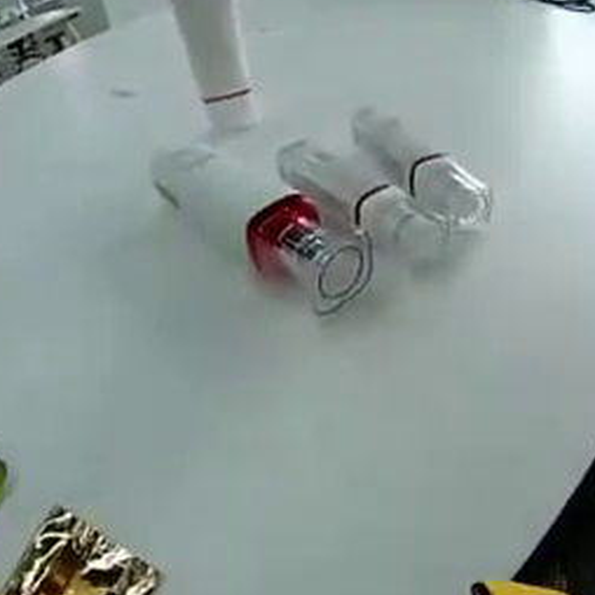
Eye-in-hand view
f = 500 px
Q: Mirror this picture across its horizontal midline: is the gold foil packet near (69, 558) now left or right of centre?
A: left
Q: To hold on to the gold foil packet near (69, 558) for as long as possible while panning, which way should the camera go, right or left?
A: left
